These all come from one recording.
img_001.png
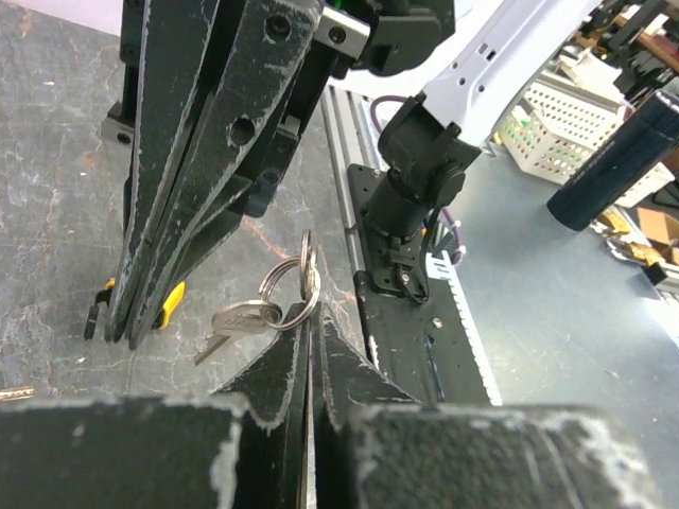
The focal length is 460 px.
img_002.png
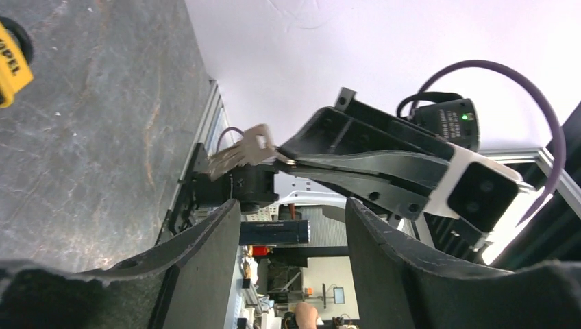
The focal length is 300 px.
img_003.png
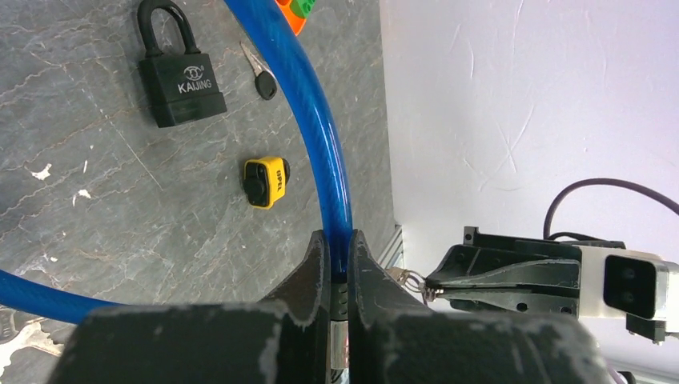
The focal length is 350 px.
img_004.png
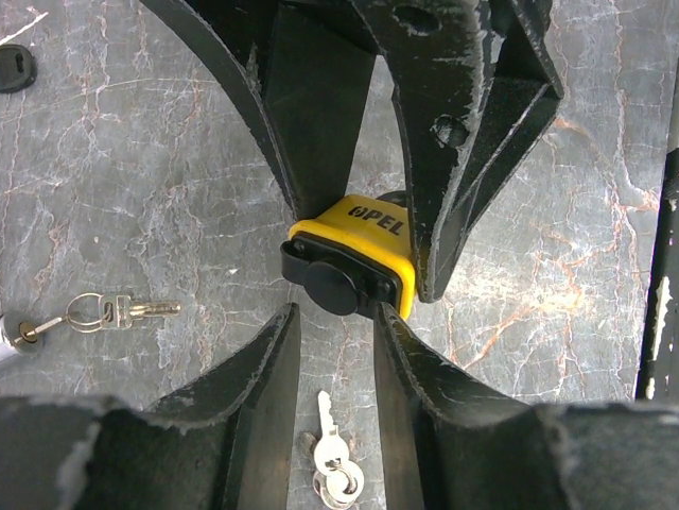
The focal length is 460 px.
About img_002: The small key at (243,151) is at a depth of 16.4 centimetres.
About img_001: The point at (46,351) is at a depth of 29.7 centimetres.
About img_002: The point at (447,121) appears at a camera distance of 27.3 centimetres.
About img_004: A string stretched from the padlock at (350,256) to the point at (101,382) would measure 16.3 centimetres.
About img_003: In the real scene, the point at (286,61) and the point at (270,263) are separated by 32.3 centimetres, point to point.
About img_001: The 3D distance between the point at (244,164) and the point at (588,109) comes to 97.0 centimetres.
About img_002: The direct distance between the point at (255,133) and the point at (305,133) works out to 4.7 centimetres.
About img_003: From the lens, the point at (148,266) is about 26.1 centimetres away.
